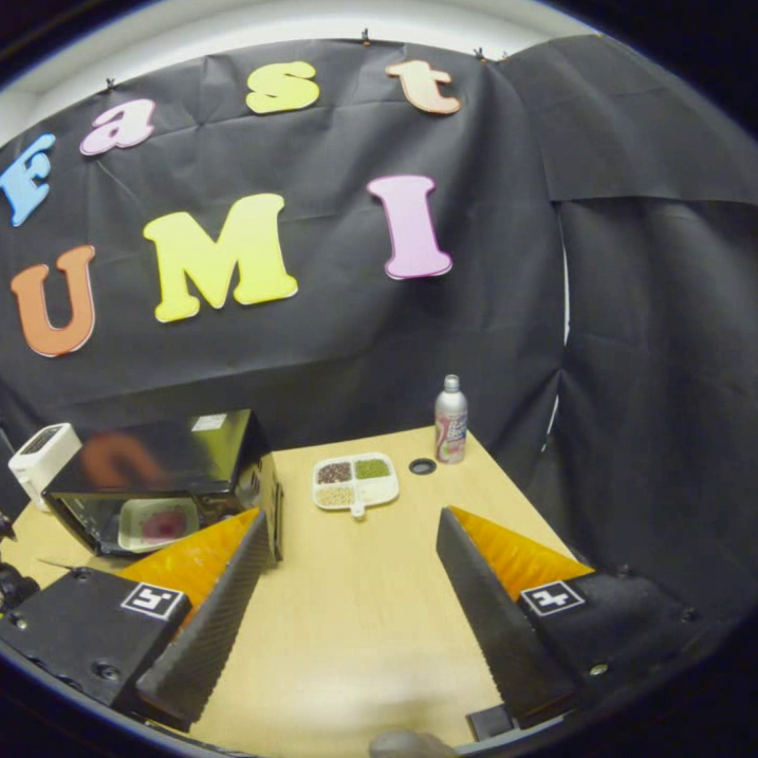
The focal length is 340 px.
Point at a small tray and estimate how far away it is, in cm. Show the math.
Position in the image: (340, 492)
Edges: (312, 492), (398, 481)
Span in pixels = √((398 − 312)² + (492 − 481)²) = 87 px
True span ≈ 15.7 cm
Depth = focal length × true span ÷ span in pixels = 340 × 15.7 ÷ 87 = 61.4 cm
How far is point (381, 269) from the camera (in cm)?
69.4
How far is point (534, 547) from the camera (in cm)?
9.6
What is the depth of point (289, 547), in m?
0.472
